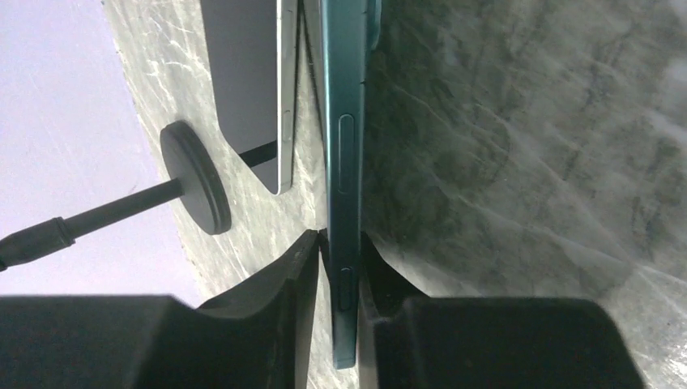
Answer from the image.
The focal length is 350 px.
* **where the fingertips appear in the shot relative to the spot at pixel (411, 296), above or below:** above
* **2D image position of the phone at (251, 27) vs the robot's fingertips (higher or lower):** higher
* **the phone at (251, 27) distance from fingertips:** 93 millimeters
